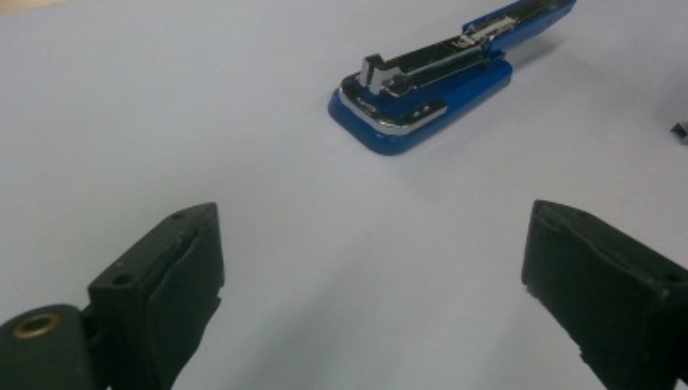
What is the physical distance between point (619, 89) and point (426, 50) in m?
0.164

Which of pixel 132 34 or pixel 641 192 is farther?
pixel 132 34

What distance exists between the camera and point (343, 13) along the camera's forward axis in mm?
314

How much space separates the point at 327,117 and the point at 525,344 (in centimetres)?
15.4

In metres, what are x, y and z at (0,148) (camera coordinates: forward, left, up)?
(0.188, 0.172, 0.024)

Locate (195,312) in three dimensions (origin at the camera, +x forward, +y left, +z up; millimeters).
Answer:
(80, 31, -25)

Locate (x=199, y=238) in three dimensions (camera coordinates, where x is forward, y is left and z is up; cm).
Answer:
(8.2, 3.1, -0.9)

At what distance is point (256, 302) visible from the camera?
0.154 meters

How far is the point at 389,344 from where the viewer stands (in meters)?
0.150

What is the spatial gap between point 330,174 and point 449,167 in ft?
0.220

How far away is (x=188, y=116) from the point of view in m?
0.217

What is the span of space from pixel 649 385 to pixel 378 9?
31.9 cm

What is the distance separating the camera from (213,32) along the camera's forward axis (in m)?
0.275

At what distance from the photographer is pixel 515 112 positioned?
0.835 ft

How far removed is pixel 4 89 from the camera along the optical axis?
0.701 feet

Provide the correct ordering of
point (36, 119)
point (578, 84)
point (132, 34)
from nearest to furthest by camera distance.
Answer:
point (36, 119), point (132, 34), point (578, 84)

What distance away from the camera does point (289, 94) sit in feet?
0.787

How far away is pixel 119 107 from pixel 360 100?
0.137 m

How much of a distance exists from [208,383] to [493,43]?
248 mm

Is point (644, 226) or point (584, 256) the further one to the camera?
point (644, 226)

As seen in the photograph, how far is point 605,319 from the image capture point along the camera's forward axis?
7.1cm

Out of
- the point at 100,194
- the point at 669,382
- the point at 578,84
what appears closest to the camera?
the point at 669,382

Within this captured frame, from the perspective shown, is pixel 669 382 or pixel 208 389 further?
pixel 208 389
